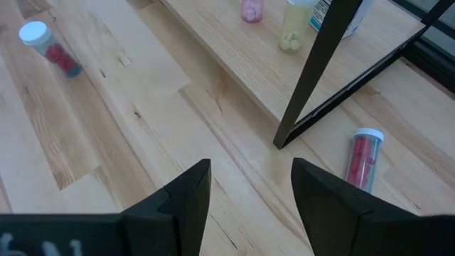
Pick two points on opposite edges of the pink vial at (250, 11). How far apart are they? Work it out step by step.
Physical size ≈ 2.3 cm
Opposite edges: (242, 11), (263, 11)
Size in pixels = 263 − 242 = 21 px
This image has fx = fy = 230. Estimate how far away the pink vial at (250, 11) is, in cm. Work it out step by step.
Depth = focal length × physical size / size in pixels = 230 × 2.3 / 21 = 25.2 cm
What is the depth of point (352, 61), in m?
0.225
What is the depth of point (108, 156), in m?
0.239
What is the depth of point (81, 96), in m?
0.269
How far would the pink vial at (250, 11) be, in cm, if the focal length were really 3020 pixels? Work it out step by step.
Depth = focal length × physical size / size in pixels = 3020 × 2.3 / 21 = 330.8 cm
